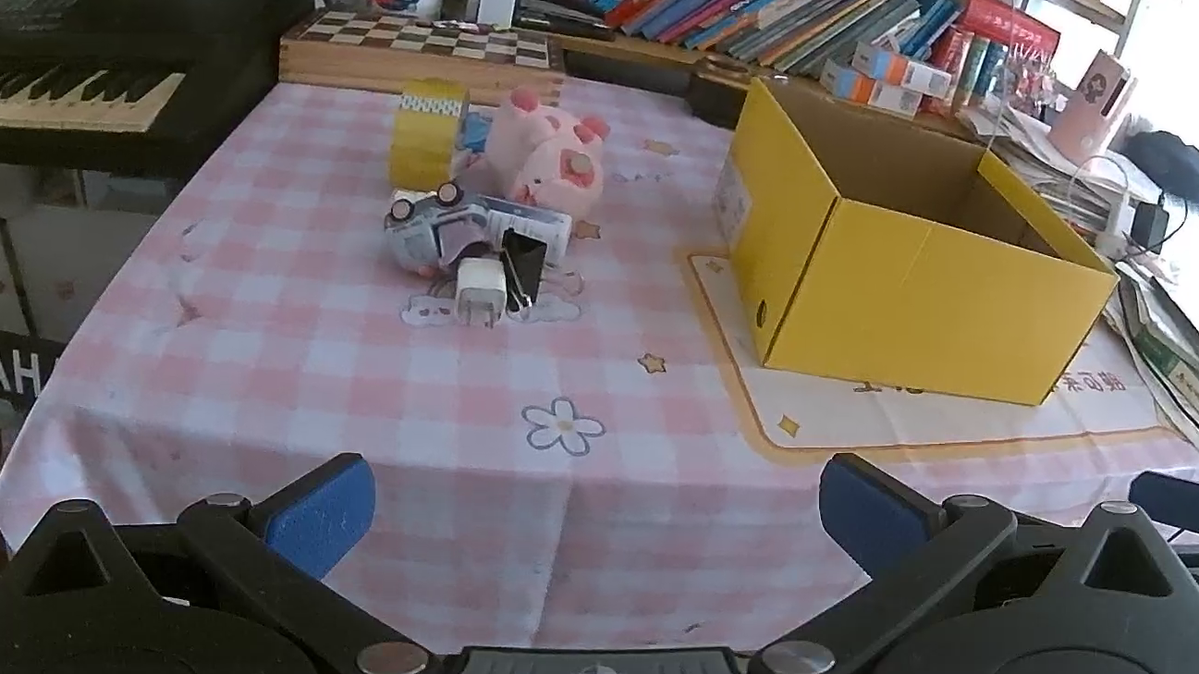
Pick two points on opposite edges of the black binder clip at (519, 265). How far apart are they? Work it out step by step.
True span ≈ 4.7 cm
Endpoints: (511, 312), (526, 234)
Apparent span = sqrt((526 - 511)^2 + (312 - 234)^2) = 79 px
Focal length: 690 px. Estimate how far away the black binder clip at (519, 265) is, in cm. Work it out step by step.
Distance from the camera = focal length * true span / apparent span = 690 * 4.7 / 79 = 41.1 cm
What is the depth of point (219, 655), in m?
0.055
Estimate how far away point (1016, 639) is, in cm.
5.6
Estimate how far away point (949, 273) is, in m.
0.367
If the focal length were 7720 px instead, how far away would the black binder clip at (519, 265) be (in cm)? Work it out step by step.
Distance from the camera = focal length * true span / apparent span = 7720 * 4.7 / 79 = 459.3 cm
